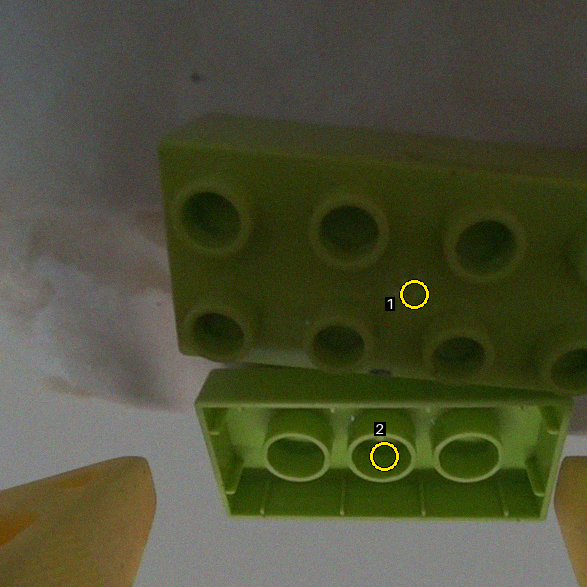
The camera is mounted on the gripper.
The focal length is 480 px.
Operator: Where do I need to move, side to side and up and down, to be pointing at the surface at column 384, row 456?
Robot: Right 0.006 m, up 0.005 m.
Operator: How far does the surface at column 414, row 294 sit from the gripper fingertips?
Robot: 0.048 m.
